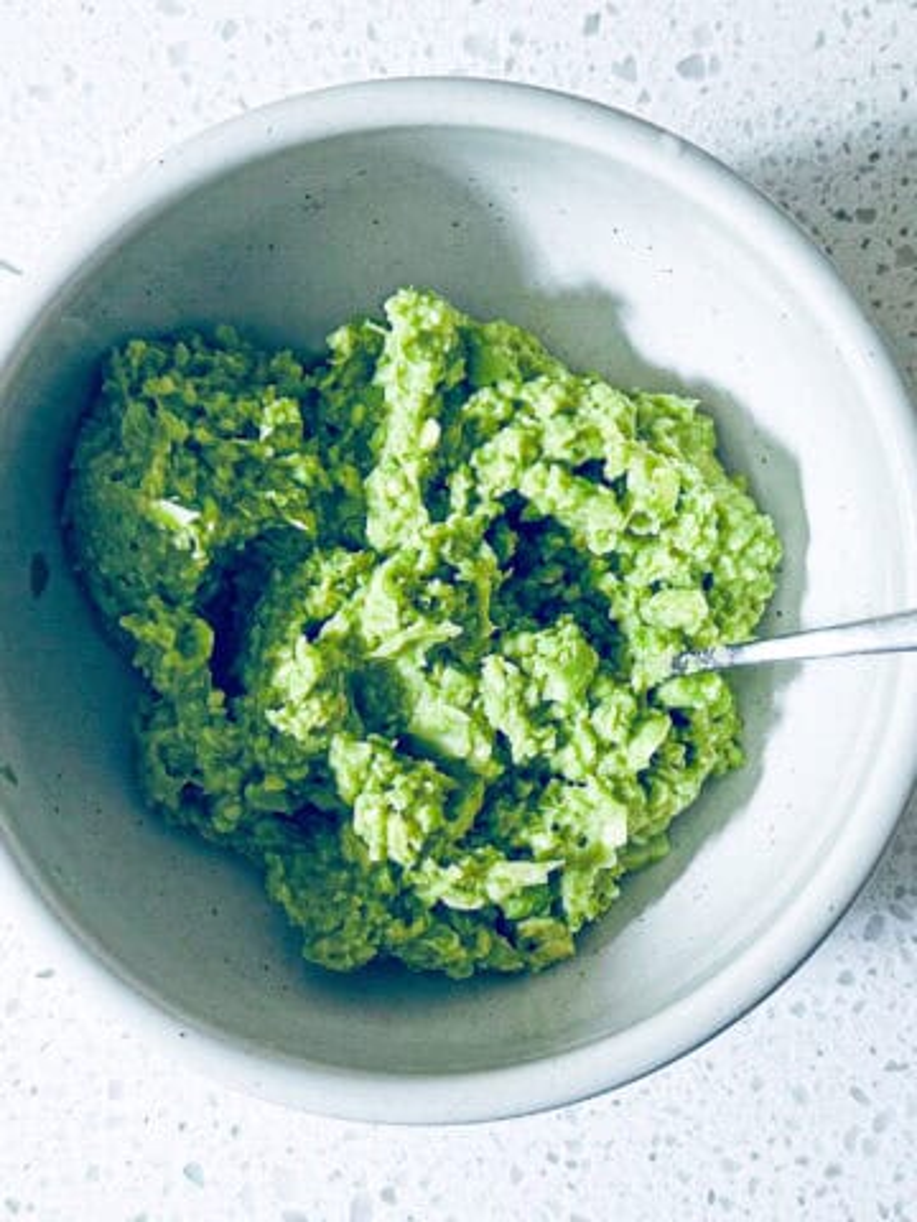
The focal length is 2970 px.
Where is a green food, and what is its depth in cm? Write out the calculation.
Position in the image: (419, 622)
Edges: (108, 372), (668, 826)
Apparent size = sqrt((668 - 108)^2 + (826 - 372)^2) = 721 px
Actual size ≈ 11.5 cm
Depth = focal length * actual size / apparent size = 2970 * 11.5 / 721 = 47.4 cm
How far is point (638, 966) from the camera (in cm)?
48.0
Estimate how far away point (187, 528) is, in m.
0.47
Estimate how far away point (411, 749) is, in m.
0.48
